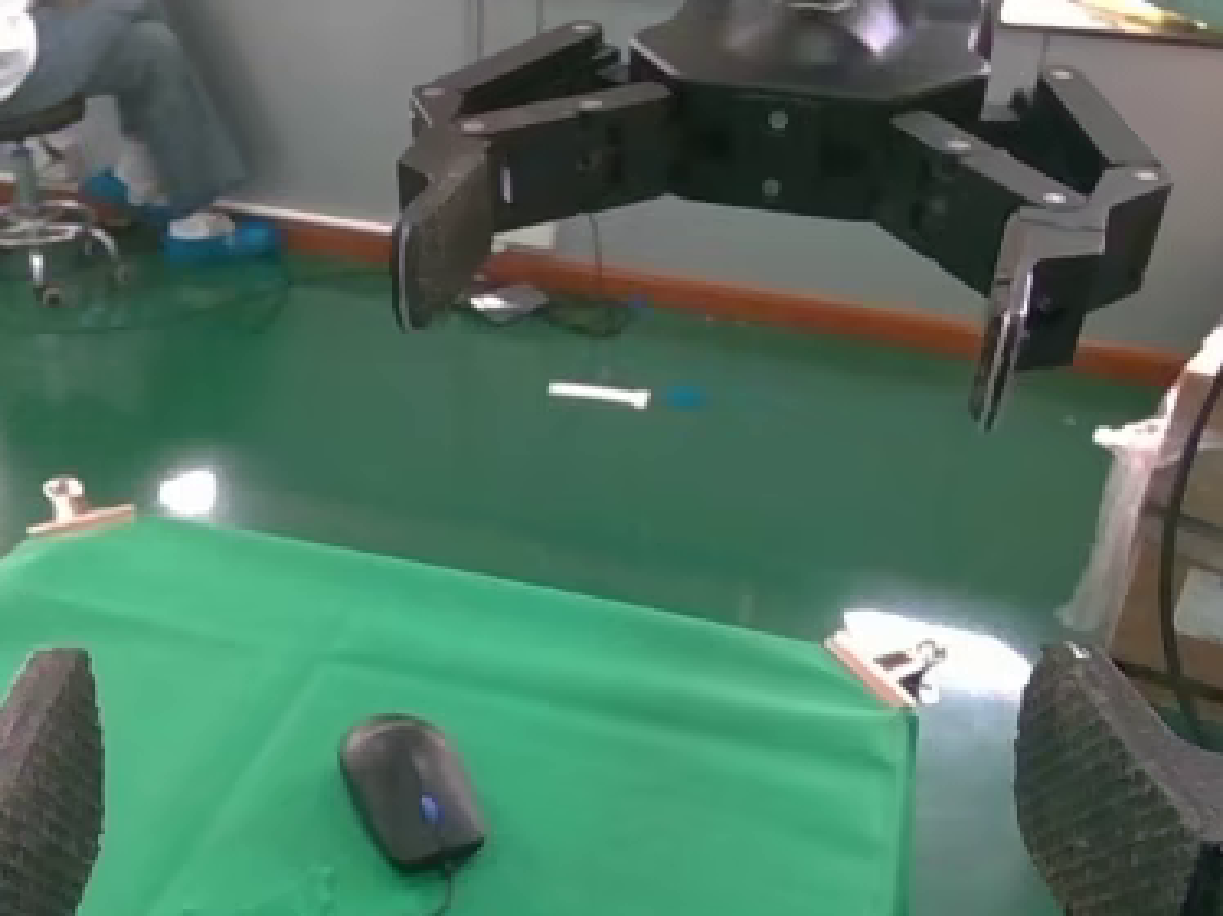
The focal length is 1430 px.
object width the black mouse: 6.0 cm
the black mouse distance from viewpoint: 72.2 cm
